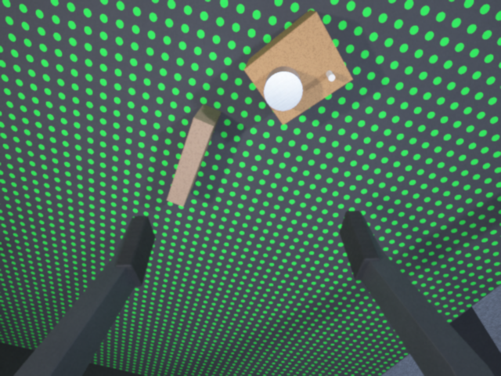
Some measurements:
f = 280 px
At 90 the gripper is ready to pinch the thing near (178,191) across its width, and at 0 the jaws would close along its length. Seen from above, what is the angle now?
About 66 degrees.
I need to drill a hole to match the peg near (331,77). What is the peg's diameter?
About 0.005 m.
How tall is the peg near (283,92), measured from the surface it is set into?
About 0.024 m.
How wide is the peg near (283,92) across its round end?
About 0.032 m.
